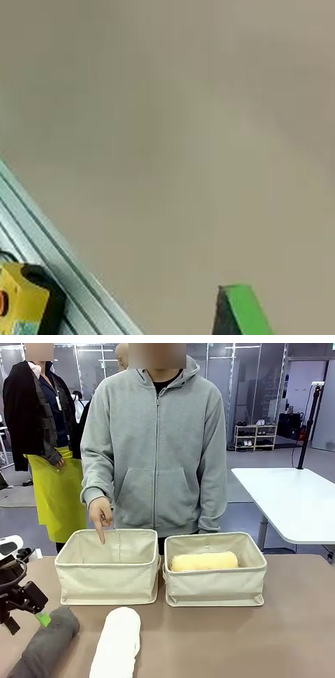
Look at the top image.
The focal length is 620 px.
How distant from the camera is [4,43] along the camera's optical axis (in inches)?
20.01

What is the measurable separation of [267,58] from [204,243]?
9.1cm

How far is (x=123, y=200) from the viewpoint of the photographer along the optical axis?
1.151 feet

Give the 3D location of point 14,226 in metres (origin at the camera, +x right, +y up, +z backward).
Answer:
(-0.201, -0.079, -0.801)

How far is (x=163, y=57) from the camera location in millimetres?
330

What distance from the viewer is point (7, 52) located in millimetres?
502

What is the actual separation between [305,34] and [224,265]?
4.25 inches

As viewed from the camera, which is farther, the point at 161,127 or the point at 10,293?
the point at 10,293

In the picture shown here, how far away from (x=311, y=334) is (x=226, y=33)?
14.2cm

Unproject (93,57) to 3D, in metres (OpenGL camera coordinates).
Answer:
(-0.046, 0.070, -0.388)

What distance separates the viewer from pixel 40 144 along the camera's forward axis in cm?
44.2

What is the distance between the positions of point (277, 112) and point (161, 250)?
10.1 centimetres

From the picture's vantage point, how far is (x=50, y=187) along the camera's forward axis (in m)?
0.423

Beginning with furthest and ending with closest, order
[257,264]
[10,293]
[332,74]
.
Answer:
[10,293] → [257,264] → [332,74]

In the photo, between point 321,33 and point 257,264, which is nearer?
point 321,33

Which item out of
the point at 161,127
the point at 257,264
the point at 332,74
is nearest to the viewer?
the point at 332,74

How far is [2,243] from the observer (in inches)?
32.71

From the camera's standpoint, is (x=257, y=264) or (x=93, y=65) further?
(x=93, y=65)

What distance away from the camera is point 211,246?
0.290m

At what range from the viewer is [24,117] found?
18.22 inches

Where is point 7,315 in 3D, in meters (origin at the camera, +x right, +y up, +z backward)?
(-0.176, -0.169, -0.670)

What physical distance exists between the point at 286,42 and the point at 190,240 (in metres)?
0.105

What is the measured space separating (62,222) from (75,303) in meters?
0.286
